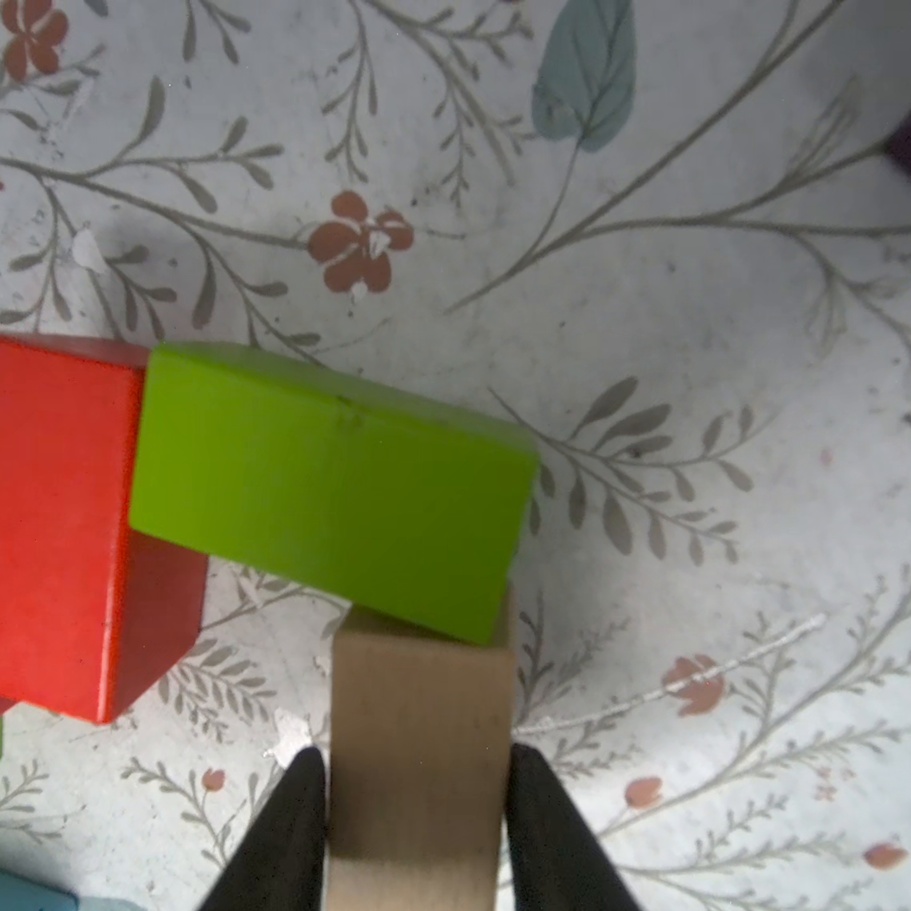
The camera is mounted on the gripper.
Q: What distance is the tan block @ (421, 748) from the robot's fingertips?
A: 16mm.
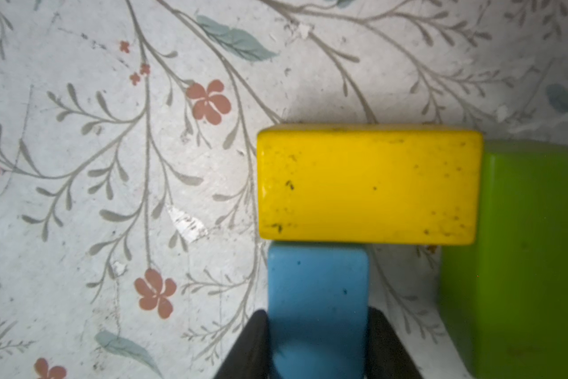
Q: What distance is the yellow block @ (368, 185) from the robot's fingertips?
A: 49mm.
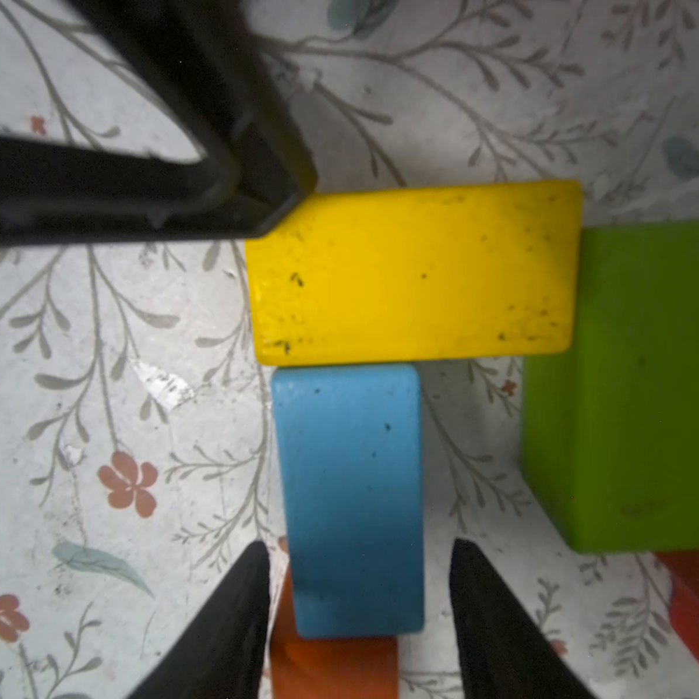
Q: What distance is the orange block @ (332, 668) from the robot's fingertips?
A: 20mm.
